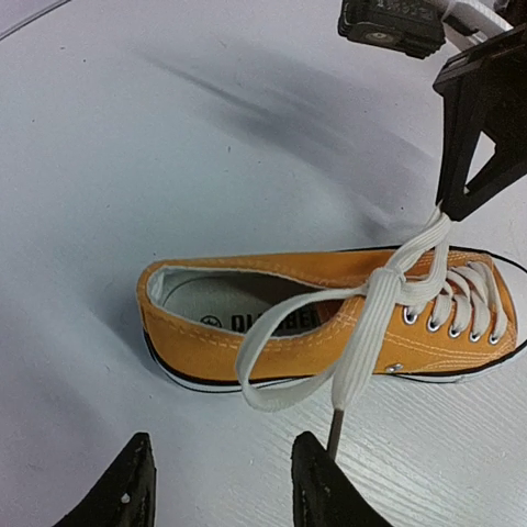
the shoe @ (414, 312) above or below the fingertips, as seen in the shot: above
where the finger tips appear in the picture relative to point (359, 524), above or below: above
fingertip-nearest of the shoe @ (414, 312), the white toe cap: shoe
